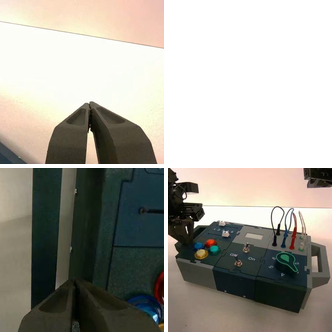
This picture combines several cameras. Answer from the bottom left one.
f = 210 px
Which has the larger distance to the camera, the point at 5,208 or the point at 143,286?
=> The point at 5,208.
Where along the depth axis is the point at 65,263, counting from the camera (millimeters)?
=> 217 mm.
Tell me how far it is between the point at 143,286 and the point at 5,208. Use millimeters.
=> 136 mm.
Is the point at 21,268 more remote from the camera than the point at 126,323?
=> Yes.
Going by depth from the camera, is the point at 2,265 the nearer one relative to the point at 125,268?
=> No.
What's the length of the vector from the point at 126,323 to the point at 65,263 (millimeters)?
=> 143 mm.
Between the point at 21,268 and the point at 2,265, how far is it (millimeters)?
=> 19 mm.
